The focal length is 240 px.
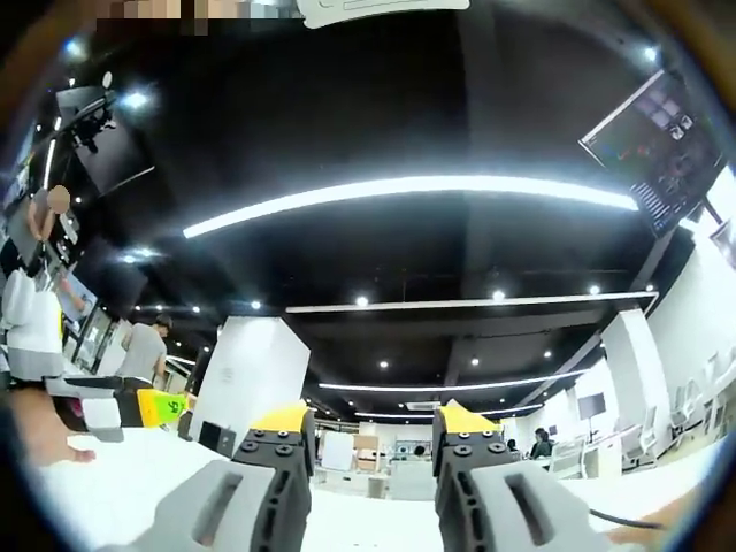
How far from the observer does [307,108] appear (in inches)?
63.25

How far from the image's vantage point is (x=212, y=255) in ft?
9.602

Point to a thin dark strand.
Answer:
(639, 524)

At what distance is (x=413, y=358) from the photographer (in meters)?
4.586

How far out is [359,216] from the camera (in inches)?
99.24

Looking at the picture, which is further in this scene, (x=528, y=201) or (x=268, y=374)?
(x=268, y=374)

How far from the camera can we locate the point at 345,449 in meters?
2.045

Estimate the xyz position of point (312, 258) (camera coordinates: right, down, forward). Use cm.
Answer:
(-75.6, -44.2, 304.5)

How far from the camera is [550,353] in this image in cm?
403.2

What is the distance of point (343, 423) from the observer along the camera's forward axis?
5027 mm

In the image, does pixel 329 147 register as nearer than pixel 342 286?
Yes

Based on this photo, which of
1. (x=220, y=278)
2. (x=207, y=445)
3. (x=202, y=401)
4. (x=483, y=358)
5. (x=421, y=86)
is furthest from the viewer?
(x=483, y=358)

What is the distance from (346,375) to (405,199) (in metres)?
4.511

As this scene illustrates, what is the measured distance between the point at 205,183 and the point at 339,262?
2010 mm

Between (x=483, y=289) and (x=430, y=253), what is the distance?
38.56 inches

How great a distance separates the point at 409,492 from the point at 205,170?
3.434 metres

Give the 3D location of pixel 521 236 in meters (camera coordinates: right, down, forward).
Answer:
(1.721, -0.645, 2.354)

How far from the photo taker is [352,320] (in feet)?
12.421
